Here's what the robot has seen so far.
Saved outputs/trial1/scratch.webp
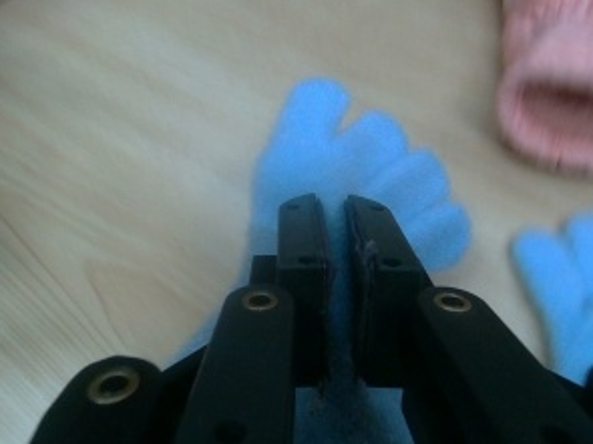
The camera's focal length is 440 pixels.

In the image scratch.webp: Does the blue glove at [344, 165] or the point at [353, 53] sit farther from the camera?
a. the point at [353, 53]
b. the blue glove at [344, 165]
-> a.
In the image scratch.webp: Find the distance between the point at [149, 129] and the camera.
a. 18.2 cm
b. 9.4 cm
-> a.
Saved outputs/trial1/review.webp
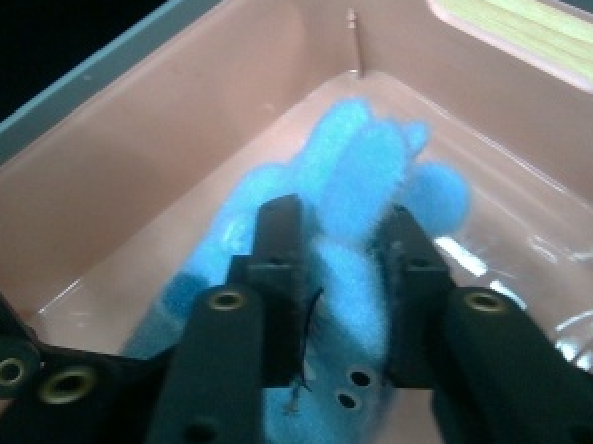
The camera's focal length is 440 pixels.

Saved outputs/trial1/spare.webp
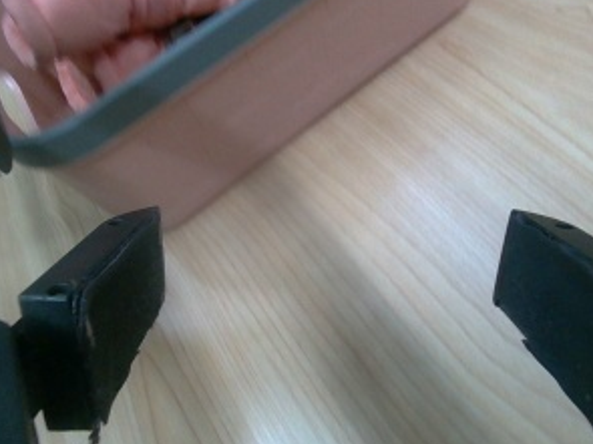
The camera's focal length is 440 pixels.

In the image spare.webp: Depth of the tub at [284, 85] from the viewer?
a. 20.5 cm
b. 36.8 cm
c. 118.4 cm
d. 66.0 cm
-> a.
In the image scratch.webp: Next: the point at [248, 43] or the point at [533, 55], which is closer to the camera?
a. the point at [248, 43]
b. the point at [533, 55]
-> b.
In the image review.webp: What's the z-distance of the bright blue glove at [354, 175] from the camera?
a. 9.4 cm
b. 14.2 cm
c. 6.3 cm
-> a.
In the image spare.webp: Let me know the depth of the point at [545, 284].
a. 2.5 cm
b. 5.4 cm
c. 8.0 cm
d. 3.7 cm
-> c.
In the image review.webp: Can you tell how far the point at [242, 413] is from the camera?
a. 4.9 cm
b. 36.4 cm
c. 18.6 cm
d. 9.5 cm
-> a.
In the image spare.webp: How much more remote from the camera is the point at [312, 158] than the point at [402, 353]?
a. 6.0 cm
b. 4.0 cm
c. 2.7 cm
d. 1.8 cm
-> a.
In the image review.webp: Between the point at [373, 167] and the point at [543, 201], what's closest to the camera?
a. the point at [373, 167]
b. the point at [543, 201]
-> a.
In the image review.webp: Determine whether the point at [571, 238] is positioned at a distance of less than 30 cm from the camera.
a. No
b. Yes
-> b.
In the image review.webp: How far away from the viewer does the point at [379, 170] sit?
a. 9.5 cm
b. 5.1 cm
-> a.
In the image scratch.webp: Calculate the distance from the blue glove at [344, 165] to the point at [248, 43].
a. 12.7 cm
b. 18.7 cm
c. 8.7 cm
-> a.
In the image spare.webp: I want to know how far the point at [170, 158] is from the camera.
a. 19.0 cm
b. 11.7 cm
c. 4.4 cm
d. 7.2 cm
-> a.
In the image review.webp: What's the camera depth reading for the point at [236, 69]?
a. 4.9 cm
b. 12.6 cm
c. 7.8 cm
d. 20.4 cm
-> d.
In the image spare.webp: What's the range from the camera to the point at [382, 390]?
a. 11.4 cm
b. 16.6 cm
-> b.
